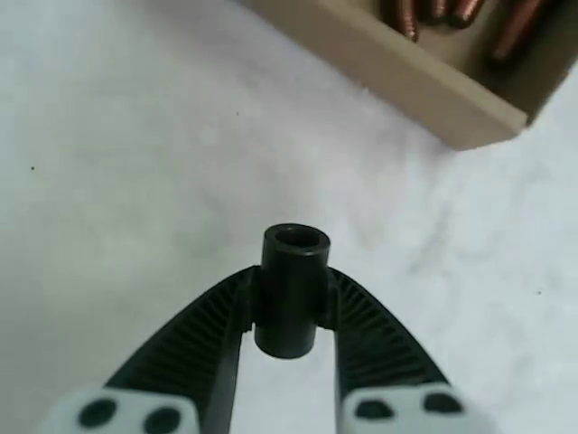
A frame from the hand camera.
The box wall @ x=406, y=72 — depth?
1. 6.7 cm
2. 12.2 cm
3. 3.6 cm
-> 2
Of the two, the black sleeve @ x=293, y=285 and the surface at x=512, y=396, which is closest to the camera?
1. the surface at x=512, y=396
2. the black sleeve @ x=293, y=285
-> 2
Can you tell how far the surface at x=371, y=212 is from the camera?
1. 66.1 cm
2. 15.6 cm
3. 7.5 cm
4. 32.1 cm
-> 2
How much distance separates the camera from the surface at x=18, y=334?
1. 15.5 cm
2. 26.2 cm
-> 1
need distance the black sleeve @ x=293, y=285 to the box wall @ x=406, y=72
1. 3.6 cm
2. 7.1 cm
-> 2
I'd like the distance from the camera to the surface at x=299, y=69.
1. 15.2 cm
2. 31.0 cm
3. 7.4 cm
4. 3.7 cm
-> 1
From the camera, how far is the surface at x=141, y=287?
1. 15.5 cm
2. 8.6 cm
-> 1
